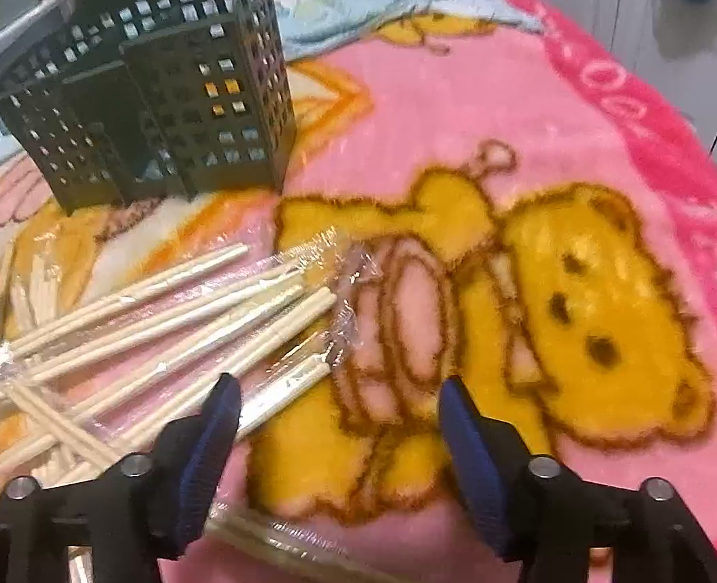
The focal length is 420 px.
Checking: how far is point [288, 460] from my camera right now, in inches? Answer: 5.8 in
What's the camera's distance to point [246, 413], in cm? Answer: 15.5 cm
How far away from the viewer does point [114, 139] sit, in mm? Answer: 205 mm
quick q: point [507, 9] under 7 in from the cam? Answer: nope
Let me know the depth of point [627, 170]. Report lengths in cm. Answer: 21.7 cm
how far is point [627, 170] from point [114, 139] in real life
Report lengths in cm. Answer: 31.6 cm
